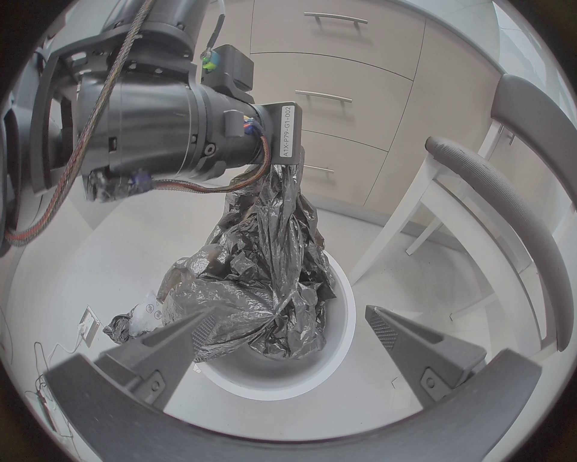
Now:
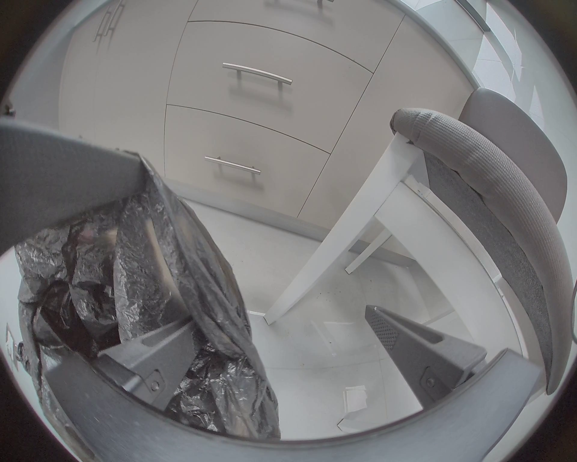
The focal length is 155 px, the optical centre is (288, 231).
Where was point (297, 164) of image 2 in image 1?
[362, 163]
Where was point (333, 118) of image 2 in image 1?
[387, 123]
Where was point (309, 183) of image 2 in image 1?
[372, 177]
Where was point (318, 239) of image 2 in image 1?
[380, 224]
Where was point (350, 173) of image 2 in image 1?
[406, 165]
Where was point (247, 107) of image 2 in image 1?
[318, 122]
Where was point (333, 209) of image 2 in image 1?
[393, 197]
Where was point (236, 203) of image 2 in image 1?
[310, 197]
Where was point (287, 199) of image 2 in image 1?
[354, 191]
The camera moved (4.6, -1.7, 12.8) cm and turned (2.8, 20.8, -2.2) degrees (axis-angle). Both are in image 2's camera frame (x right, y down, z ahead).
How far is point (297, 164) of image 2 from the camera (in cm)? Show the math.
Match in image 1: (362, 163)
Lens distortion: too large to triangulate
Estimated depth: about 38.9 cm
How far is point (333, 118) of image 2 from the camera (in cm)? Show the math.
Match in image 1: (387, 123)
Lens distortion: too large to triangulate
Estimated depth: about 30.3 cm
